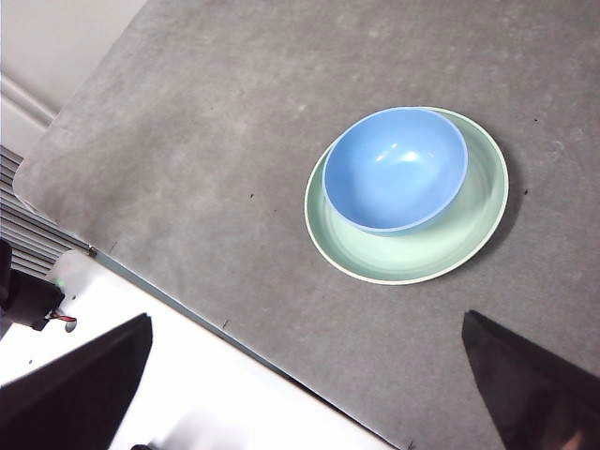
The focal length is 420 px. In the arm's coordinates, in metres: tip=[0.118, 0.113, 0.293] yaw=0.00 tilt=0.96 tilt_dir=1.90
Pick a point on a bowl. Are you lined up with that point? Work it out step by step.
Bowl: at (395, 169)
Going straight down, the gripper lands at: (448, 417)
Error right in the image ≈ -0.016 m
Error up in the image ≈ 0.243 m
Image right, in the arm's axes = (cos(yaw), sin(yaw)) = (cos(0.00), sin(0.00)) = (1.000, 0.000)
Image up, in the arm's axes = (-sin(yaw), cos(yaw)) = (0.000, 1.000)
Move = error right · image right + error up · image up = -0.016 · (1.000, 0.000) + 0.243 · (0.000, 1.000) = (-0.016, 0.243) m
Target = tip + move = (0.118, 0.113) + (-0.016, 0.243) = (0.102, 0.356) m
Length of the move = √((-0.016)² + 0.243²) = 0.244 m
Lined up (within 0.02 m)? 0.244 ≥ 0.02, so no
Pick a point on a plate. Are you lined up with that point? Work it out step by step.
Plate: at (417, 257)
Going straight down, the gripper lands at: (448, 417)
Error right in the image ≈ -0.006 m
Error up in the image ≈ 0.139 m
Image right, in the arm's axes = (cos(yaw), sin(yaw)) = (cos(0.00), sin(0.00)) = (1.000, 0.000)
Image up, in the arm's axes = (-sin(yaw), cos(yaw)) = (0.000, 1.000)
Move = error right · image right + error up · image up = -0.006 · (1.000, 0.000) + 0.139 · (0.000, 1.000) = (-0.006, 0.139) m
Target = tip + move = (0.118, 0.113) + (-0.006, 0.139) = (0.112, 0.252) m
Length of the move = √((-0.006)² + 0.139²) = 0.139 m
Lined up (within 0.02 m)? 0.139 ≥ 0.02, so no
